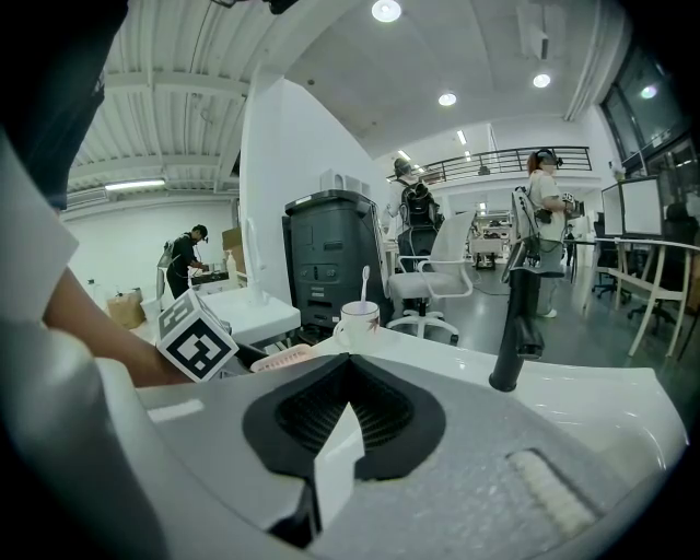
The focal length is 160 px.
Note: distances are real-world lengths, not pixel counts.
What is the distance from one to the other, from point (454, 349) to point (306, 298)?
97.4cm

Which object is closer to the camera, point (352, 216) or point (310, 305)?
point (352, 216)

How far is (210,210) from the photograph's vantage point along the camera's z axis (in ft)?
9.957

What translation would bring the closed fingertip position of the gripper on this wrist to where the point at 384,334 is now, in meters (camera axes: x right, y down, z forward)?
(0.091, 0.081, 0.259)

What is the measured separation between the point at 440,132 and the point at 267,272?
702.0 centimetres

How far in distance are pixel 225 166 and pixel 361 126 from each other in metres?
4.893

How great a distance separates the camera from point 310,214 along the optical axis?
99.8 centimetres

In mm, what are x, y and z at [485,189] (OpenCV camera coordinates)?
(4134, -2604, 3831)

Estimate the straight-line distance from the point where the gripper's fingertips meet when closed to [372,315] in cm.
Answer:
20.3

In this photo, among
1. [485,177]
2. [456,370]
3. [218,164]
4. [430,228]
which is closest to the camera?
[456,370]

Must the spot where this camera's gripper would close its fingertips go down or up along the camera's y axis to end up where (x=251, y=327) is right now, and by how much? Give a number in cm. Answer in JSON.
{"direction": "down", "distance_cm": 9.3}

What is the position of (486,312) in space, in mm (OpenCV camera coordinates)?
(1434, 378, 1412)

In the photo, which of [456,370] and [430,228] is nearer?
[456,370]

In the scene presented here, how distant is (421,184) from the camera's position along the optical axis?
53.26 inches

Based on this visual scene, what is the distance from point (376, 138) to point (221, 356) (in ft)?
23.925

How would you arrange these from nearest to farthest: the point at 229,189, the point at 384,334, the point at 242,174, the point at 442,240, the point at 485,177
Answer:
the point at 384,334, the point at 242,174, the point at 442,240, the point at 229,189, the point at 485,177

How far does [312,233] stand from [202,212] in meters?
3.809

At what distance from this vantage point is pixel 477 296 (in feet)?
6.032

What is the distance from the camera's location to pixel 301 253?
108.5 centimetres

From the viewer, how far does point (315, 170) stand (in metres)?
2.208

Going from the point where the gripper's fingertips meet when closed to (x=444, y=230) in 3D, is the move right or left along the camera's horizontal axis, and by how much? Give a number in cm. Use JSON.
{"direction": "right", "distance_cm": 76.1}

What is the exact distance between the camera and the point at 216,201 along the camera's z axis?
308.1 centimetres

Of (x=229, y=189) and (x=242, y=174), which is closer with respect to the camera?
(x=242, y=174)

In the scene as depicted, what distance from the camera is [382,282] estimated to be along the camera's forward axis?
1207 millimetres

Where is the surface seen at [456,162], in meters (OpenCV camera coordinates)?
(3.715, -3.891, 4.425)

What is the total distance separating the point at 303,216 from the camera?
1027 mm

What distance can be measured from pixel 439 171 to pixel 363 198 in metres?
5.856
